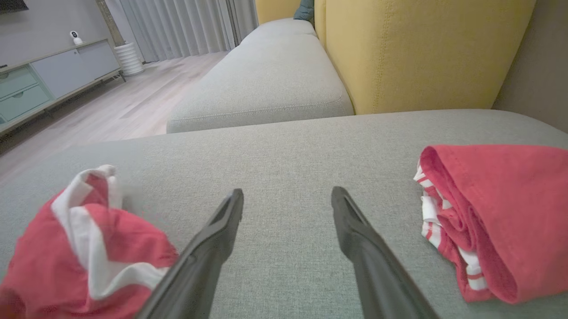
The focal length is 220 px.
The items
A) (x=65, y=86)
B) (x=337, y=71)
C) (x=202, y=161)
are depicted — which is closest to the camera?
(x=202, y=161)

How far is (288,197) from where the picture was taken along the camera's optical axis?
10.14 inches

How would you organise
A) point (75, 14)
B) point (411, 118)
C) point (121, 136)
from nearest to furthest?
point (411, 118) < point (121, 136) < point (75, 14)

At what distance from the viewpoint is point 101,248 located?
0.154 m

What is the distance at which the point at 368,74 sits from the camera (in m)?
0.521

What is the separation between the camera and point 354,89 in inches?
24.31

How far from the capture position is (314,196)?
25.5 centimetres

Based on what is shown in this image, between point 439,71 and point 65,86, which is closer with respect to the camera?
point 439,71

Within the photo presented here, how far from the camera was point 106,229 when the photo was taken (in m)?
0.164

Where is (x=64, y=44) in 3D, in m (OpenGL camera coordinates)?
(-2.432, 1.484, -2.272)

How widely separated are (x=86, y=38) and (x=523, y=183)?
3.912m

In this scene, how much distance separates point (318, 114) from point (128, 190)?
0.465 meters

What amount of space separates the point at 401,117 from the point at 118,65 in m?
3.385

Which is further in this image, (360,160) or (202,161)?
(202,161)

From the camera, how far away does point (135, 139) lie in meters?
0.499

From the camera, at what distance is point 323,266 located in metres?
0.195

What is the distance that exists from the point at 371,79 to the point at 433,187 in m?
0.391

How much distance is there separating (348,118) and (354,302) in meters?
0.332

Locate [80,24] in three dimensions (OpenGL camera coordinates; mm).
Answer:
(-2431, 1834, -2453)

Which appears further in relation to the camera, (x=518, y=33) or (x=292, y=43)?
(x=292, y=43)

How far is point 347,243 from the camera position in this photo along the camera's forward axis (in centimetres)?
8.4

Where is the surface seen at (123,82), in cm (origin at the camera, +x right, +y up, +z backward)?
(-201.2, 119.4, -268.1)

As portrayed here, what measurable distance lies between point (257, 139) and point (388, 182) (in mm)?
223
